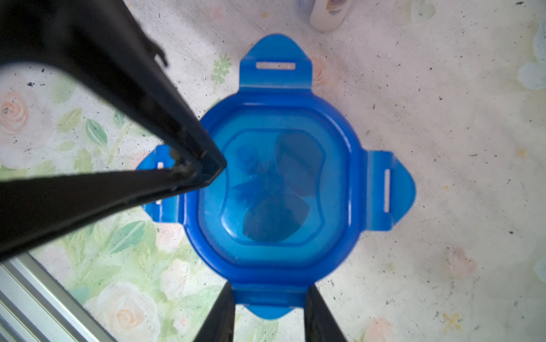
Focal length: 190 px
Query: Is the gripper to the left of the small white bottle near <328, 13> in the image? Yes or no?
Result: Yes
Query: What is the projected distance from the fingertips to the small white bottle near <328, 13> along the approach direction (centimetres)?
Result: 22.0 cm
